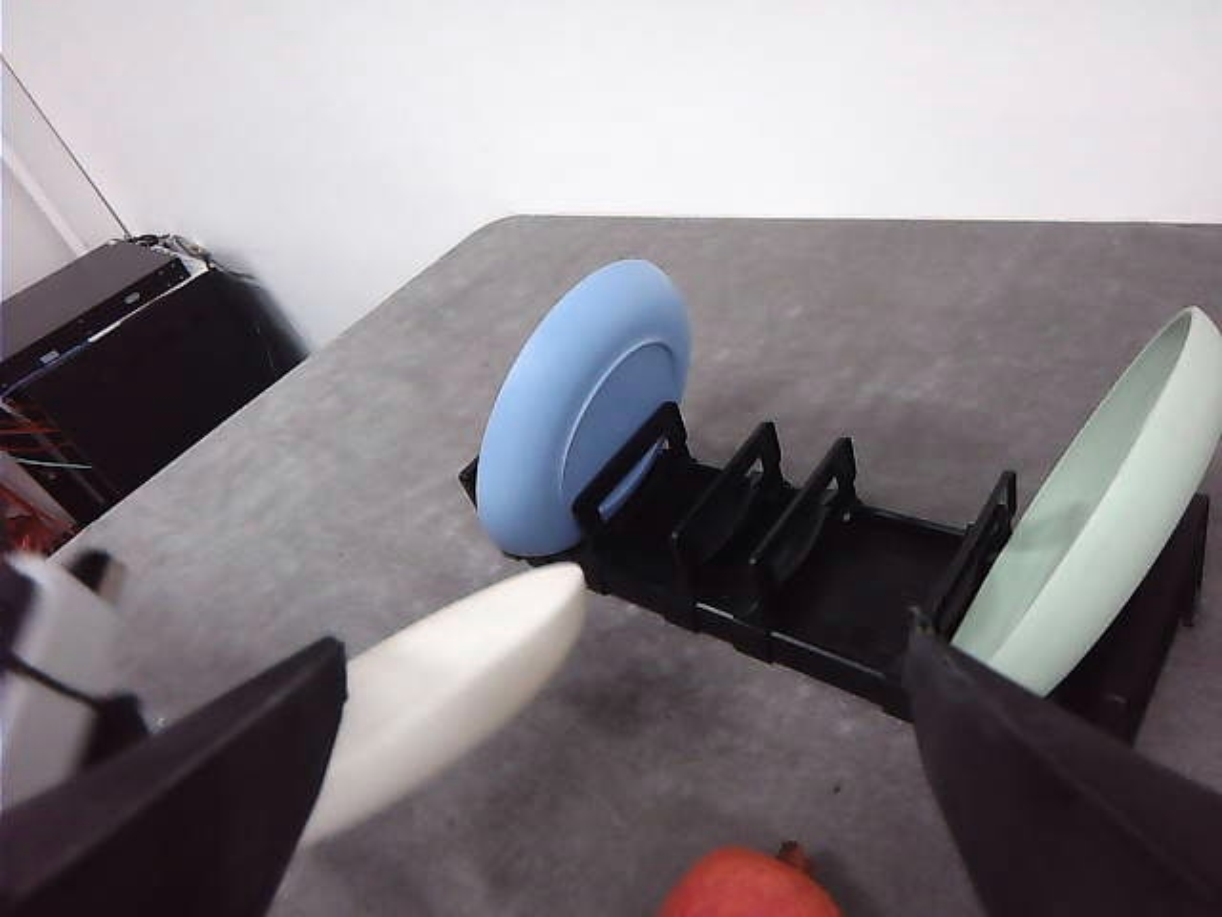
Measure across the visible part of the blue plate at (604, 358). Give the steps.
Physical size ≈ 18.4 cm
Opposite edges: (487, 531), (668, 280)
Size in the image = √((668 − 487)² + (531 − 280)²) = 309 px
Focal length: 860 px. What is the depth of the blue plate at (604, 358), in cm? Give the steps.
Depth = focal length × physical size / size in the image = 860 × 18.4 / 309 = 51.2 cm
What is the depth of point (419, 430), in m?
0.79
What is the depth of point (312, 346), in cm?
175.8
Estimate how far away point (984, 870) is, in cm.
10.4
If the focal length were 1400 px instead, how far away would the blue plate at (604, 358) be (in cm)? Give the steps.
Depth = focal length × physical size / size in the image = 1400 × 18.4 / 309 = 83.4 cm
